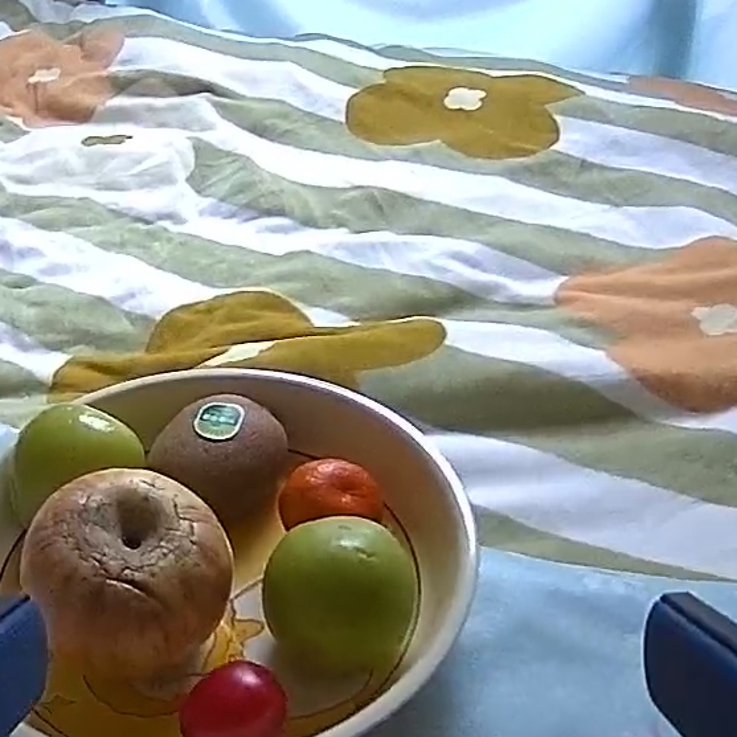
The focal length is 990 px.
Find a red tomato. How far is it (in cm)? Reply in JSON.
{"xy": [232, 709], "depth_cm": 29.7}
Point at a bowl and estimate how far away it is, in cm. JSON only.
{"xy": [447, 604], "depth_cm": 32.7}
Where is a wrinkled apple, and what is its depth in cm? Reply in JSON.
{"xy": [126, 573], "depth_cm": 29.9}
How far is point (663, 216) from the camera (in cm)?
96.5
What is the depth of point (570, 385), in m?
0.732
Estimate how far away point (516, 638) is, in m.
0.353
